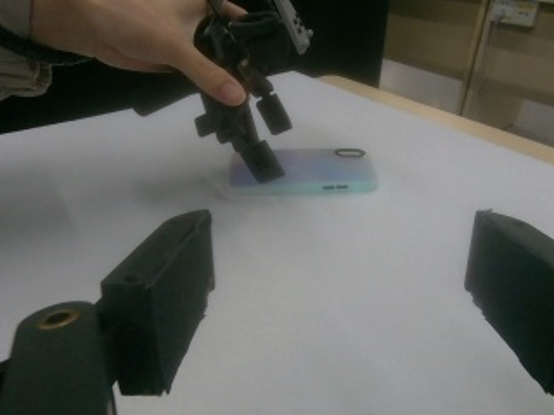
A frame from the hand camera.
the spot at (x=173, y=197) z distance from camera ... 362 mm
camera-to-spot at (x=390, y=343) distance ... 218 mm
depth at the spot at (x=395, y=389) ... 194 mm
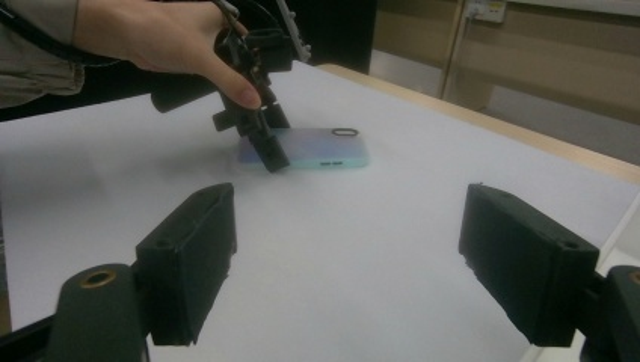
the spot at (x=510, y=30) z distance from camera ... 1429 mm
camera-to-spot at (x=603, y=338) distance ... 62 mm
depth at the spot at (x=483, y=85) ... 2032 mm
